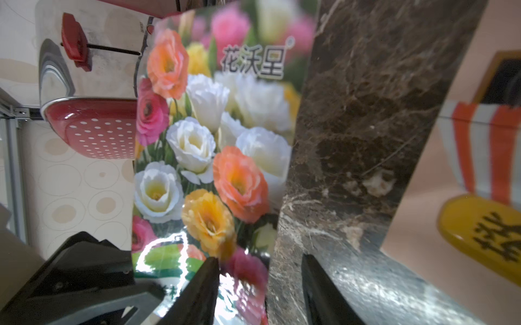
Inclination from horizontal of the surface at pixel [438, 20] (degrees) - 0°
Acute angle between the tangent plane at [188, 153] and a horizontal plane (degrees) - 32°
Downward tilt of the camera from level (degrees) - 35°
